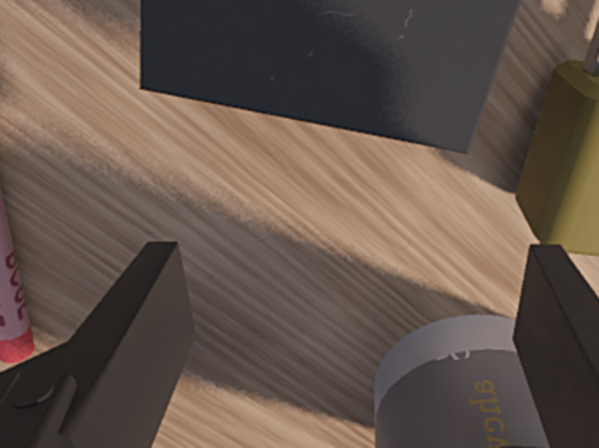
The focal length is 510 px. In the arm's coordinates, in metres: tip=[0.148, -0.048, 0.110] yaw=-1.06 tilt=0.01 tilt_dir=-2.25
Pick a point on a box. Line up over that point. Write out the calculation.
Box: pixel (337, 5)
Where the gripper would land: (356, 164)
Offset right in the image ≈ -0.003 m
Offset up in the image ≈ 0.051 m
Image right, in the arm's axes = (cos(yaw), sin(yaw)) = (cos(-1.06), sin(-1.06)) = (0.489, -0.872)
Image up, in the arm's axes = (-sin(yaw), cos(yaw)) = (0.872, 0.489)
Move = offset right × image right + offset up × image up = -0.003 × (0.489, -0.872) + 0.051 × (0.872, 0.489) = (0.043, 0.028) m
New position = tip + move = (0.148, -0.048) + (0.043, 0.028) = (0.191, -0.020) m
Length of the move = √(0.043² + 0.028²) = 0.051 m
Lined up before moving (within 0.02 m)? 0.051 ≥ 0.02, so no
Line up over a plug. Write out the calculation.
Plug: pixel (598, 143)
Where the gripper would land: (356, 164)
Offset right in the image ≈ 0.053 m
Offset up in the image ≈ 0.019 m
Image right, in the arm's axes = (cos(yaw), sin(yaw)) = (cos(-1.06), sin(-1.06)) = (0.489, -0.872)
Image up, in the arm's axes = (-sin(yaw), cos(yaw)) = (0.872, 0.489)
Move = offset right × image right + offset up × image up = 0.053 × (0.489, -0.872) + 0.019 × (0.872, 0.489) = (0.042, -0.037) m
New position = tip + move = (0.148, -0.048) + (0.042, -0.037) = (0.190, -0.085) m
Length of the move = √(0.042² + (-0.037)²) = 0.056 m
Lined up before moving (within 0.02 m)? 0.056 ≥ 0.02, so no
